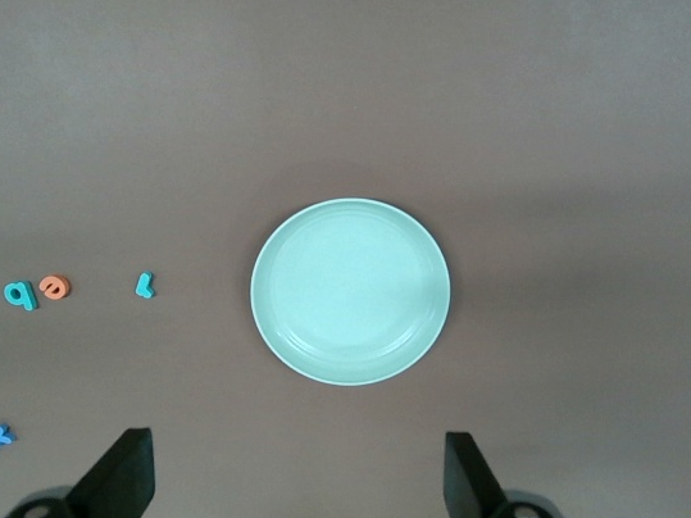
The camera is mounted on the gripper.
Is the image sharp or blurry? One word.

Sharp

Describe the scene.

A round, pale turquoise plate sits near the middle of a plain grey-brown surface. A few small colourful letter-shaped pieces, blue, teal and orange, lie to the left. Two dark gripper fingers show at the bottom edge.

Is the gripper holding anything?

No, it's empty.

Camera distance of the spot at pixel (x=277, y=12) in mm?

approximately 444 millimetres

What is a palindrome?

A palindrome is a word or phrase that reads the same forwards and backwards.

